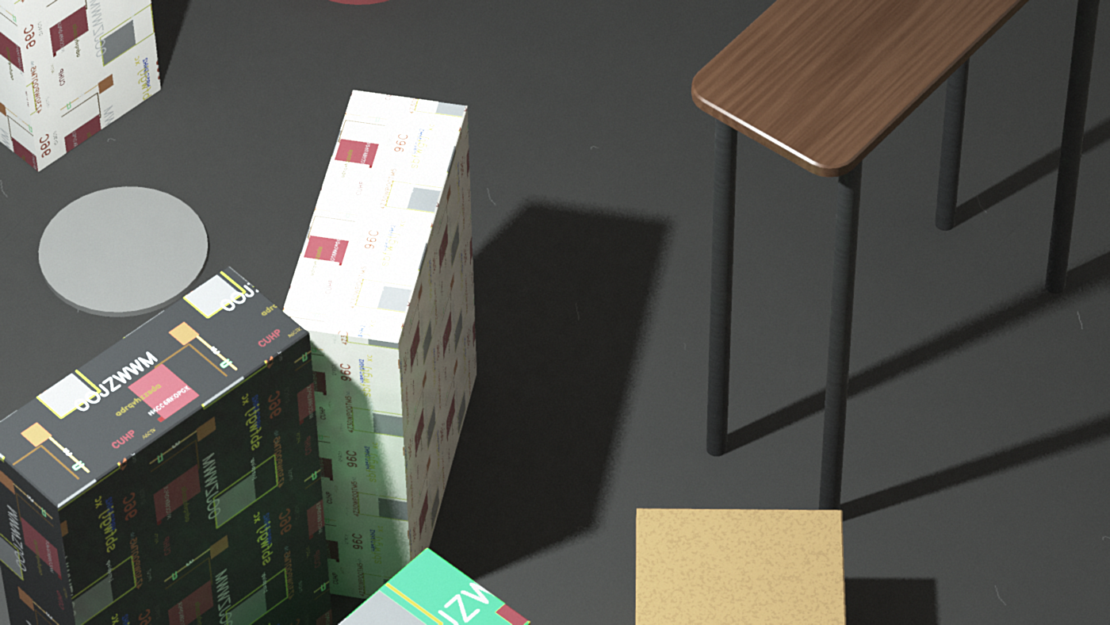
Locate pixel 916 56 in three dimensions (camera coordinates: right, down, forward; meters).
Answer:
(0.170, -0.120, 2.029)

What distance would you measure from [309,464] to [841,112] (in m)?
0.306

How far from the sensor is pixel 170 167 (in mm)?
2375

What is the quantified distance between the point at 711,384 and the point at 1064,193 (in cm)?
21.7

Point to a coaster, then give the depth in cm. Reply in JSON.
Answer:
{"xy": [123, 251], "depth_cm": 232.9}

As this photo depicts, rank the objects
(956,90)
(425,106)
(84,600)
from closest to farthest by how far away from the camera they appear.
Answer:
1. (84,600)
2. (425,106)
3. (956,90)

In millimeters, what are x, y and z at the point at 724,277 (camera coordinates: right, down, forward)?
(84, -17, 2131)

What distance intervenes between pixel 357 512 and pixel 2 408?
9.51 inches

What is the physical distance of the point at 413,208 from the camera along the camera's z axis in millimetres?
2075

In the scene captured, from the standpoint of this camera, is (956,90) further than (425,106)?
Yes

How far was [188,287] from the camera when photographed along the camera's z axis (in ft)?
7.589

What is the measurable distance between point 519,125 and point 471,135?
2.8cm

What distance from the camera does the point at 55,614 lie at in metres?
2.010

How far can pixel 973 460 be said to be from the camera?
2233mm

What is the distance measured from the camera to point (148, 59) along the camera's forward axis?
239.0cm

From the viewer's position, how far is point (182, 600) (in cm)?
205.1

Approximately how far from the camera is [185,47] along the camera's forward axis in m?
2.436

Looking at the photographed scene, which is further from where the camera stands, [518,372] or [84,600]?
[518,372]
